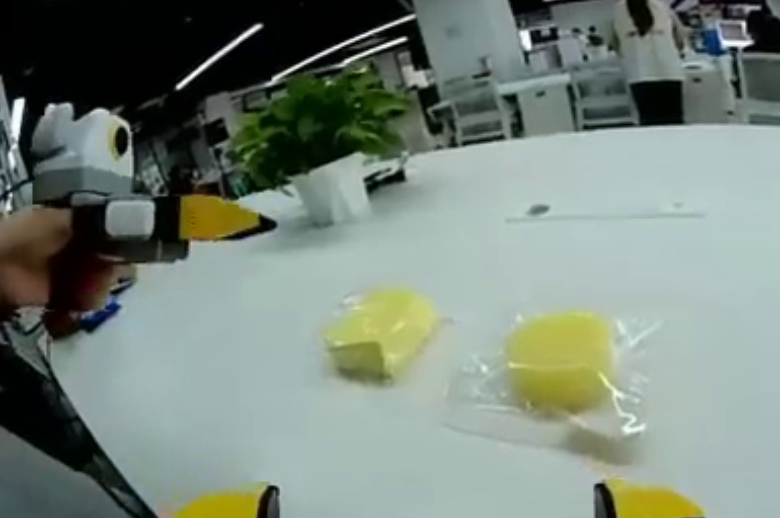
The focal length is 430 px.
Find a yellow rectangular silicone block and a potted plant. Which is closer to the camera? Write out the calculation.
Yellow rectangular silicone block: at (377, 338), depth ≈ 36.7 cm
Potted plant: at (308, 138), depth ≈ 73.1 cm
Comparison: 36.7 < 73.1
Closer: yellow rectangular silicone block
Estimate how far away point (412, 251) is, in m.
0.624
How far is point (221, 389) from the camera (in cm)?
44.0
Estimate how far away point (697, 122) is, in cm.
232.5
